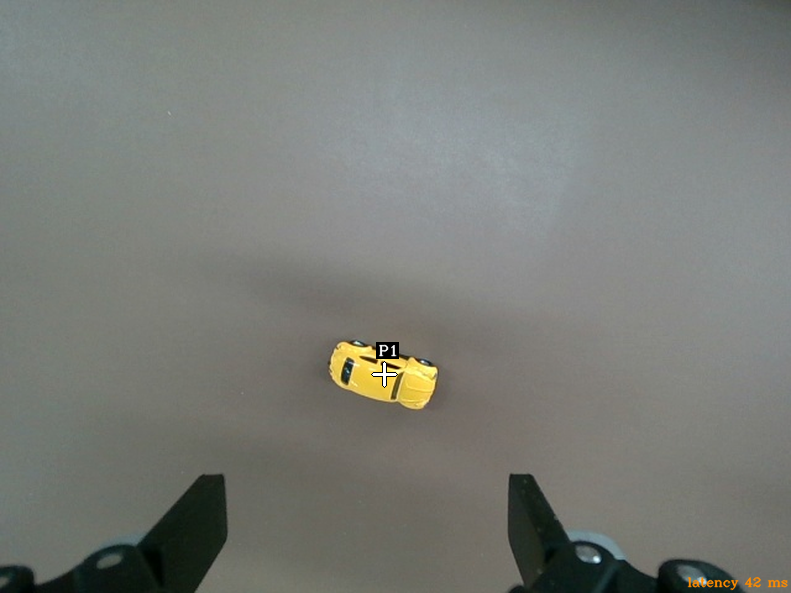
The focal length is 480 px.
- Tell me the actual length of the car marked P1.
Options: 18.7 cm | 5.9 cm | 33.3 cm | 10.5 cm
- 10.5 cm
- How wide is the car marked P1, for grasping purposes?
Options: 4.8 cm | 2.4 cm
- 4.8 cm
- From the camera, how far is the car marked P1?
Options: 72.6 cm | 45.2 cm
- 45.2 cm
